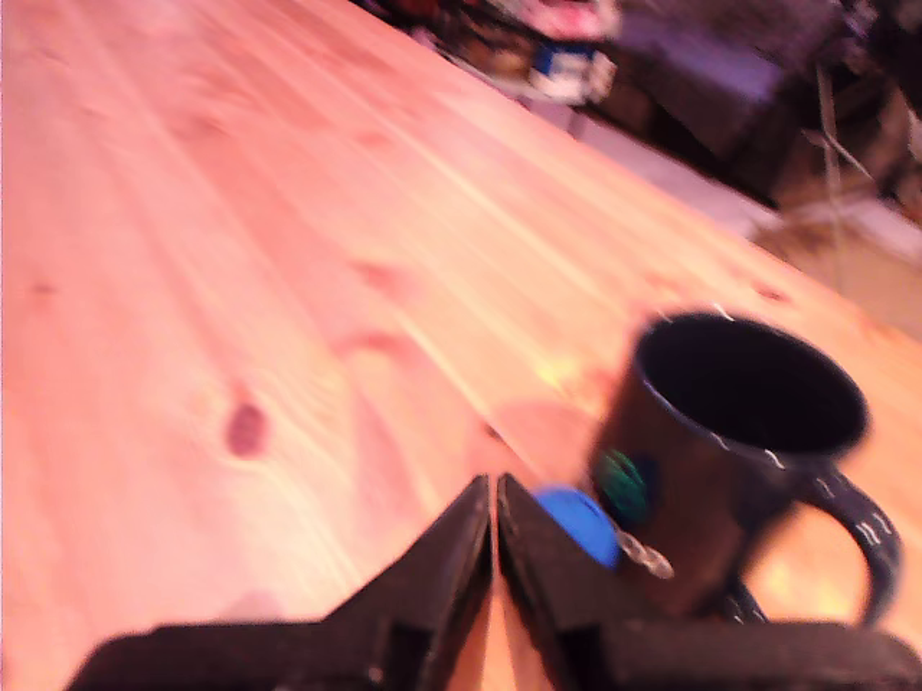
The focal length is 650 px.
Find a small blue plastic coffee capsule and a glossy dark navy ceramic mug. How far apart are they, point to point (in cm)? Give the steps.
Small blue plastic coffee capsule: pixel (574, 510), depth ≈ 23.3 cm
Glossy dark navy ceramic mug: pixel (731, 423), depth ≈ 28.8 cm
Difference in the image plane ≈ 8.2 cm
Depth difference = 28.8 − 23.3 = 5.5 cm
Straight-line distance = √(difference in the image plane² + depth difference²) = √(8.2² + 5.5²) = 9.9 cm
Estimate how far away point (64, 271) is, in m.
0.363
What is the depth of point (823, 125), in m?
2.189
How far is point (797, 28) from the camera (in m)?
2.253
